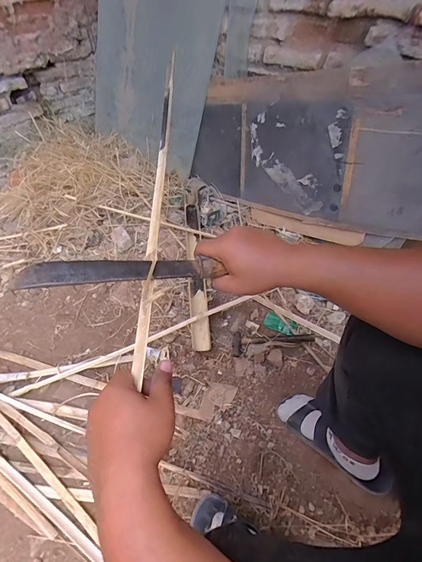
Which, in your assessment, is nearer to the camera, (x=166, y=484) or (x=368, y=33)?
(x=166, y=484)

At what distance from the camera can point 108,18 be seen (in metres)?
1.506

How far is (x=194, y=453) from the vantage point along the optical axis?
0.731 meters

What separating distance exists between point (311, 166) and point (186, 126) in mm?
645

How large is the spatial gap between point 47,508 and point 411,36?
1510 mm

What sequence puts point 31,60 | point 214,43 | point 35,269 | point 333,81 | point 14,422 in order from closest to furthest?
point 35,269 < point 14,422 < point 333,81 < point 214,43 < point 31,60

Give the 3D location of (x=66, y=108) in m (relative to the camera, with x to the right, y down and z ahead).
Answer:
(-0.782, -0.938, 1.715)

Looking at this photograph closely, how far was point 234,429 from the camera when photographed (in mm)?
765

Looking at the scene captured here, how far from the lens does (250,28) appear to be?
1103 mm

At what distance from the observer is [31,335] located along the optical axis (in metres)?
0.996

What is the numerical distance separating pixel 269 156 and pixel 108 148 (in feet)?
2.898

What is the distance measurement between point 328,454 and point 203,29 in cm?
145.1

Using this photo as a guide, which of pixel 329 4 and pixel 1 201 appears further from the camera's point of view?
pixel 1 201

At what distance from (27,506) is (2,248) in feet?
3.017

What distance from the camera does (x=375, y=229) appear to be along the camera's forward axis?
100.3 centimetres

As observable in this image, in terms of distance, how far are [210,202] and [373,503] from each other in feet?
3.638

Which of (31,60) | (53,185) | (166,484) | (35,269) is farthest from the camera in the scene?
(31,60)

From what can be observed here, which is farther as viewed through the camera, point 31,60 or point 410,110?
point 31,60

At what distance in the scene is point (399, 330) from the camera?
1.212ft

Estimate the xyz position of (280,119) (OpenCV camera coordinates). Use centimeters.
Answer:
(22.9, -53.3, 104.1)

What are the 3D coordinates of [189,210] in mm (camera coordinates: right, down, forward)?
(-87, -290, 1296)

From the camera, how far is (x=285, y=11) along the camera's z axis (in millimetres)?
1044

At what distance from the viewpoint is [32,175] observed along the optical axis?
1.329m
